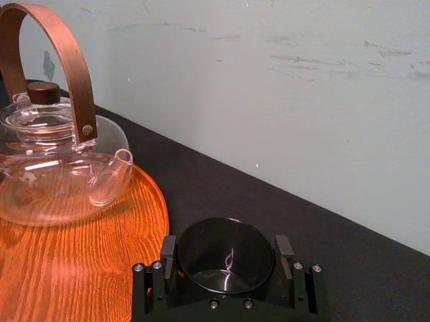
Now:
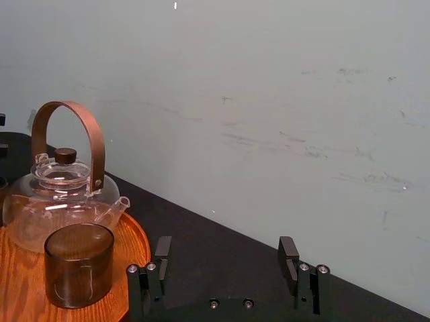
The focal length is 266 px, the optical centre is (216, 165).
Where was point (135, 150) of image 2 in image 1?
[156, 90]
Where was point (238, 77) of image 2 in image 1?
out of view
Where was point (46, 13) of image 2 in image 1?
out of view
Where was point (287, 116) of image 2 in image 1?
[381, 12]
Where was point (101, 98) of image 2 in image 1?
[110, 24]
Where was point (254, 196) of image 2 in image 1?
[316, 145]
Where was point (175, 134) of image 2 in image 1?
[204, 63]
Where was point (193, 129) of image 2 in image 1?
[227, 53]
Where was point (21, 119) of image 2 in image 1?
[37, 63]
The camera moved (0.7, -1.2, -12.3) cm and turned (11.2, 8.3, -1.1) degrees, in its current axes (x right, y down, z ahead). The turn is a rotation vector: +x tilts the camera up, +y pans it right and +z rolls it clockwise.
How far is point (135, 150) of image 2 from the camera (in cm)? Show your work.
Same point in image 1: (156, 90)
Lens distortion: small
With the camera's turn undone = (156, 90) rotated by (-11.2, -8.3, 1.1) degrees = (118, 140)
Shift in x = 118 - 135 = -17 px
Pixels from centre = 118 - 216 = -98 px
Depth = (focal length * move right - pixels from centre * move ahead) / shift = (266 * 0.7 - (-98) * (-12.3)) / (-17) = (186.2 - 1205.4) / (-17) = -1019.2 / (-17) = 60.0 cm
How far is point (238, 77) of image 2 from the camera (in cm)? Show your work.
Same point in image 1: out of view, so can't triangulate
Depth by eye ≈ 43.5 cm
